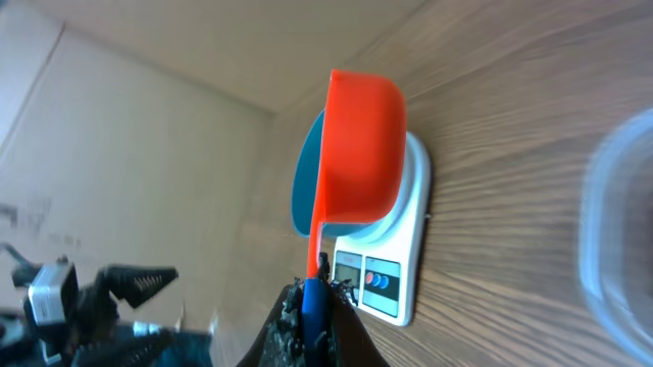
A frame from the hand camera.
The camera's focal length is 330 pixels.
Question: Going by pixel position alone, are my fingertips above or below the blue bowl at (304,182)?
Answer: below

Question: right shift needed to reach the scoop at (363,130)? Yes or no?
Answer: yes

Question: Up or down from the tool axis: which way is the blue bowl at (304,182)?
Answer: down

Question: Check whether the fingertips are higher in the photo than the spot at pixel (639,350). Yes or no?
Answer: yes

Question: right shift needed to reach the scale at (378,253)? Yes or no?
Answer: yes

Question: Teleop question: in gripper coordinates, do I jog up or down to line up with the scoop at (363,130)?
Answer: up

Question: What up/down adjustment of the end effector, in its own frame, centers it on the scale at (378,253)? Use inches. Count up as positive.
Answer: -6.3

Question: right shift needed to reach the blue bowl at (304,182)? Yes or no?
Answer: no

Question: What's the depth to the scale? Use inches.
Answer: 14.9

